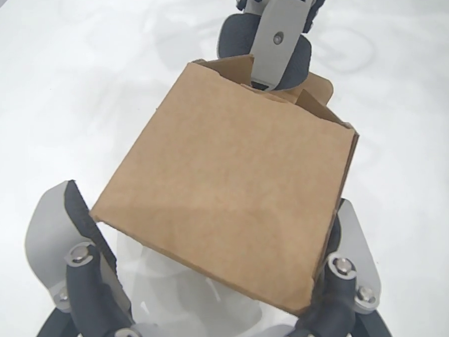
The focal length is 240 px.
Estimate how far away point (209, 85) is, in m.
0.113
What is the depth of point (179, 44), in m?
0.223
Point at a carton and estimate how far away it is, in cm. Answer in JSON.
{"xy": [230, 181], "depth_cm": 9.5}
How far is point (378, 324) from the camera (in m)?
0.075
